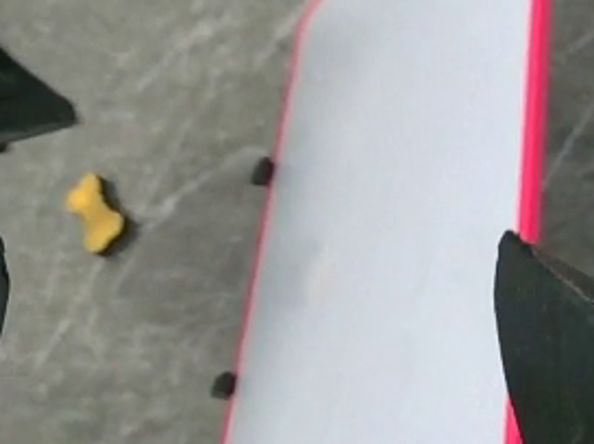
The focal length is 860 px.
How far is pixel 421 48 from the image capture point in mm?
404

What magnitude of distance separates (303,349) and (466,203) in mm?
154

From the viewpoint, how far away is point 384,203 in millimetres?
399

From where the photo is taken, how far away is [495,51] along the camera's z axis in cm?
33.2

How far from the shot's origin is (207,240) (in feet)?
2.070

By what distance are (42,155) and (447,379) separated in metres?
0.562

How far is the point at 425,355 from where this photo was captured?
328mm

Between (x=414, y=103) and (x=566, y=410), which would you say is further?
(x=414, y=103)

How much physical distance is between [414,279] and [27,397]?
0.429m

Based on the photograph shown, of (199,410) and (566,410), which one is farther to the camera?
(199,410)

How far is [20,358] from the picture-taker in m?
0.694

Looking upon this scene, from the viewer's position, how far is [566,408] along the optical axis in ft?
0.373

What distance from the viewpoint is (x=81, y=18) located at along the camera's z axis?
0.825 metres

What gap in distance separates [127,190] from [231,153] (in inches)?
4.11

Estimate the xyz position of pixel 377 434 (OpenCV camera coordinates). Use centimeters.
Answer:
(3.2, 8.3, 34.6)

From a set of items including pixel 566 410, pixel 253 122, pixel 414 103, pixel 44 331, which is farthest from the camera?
pixel 44 331

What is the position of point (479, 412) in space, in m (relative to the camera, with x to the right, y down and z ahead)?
(0.059, 0.061, 0.283)

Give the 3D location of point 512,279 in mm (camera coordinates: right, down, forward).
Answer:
(35, 9, 140)

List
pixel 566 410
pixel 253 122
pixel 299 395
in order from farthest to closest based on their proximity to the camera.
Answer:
pixel 253 122 → pixel 299 395 → pixel 566 410

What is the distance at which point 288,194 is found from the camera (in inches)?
21.38

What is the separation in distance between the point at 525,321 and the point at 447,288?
19.2 cm

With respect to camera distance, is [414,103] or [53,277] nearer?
[414,103]

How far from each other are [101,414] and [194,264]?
5.01 inches
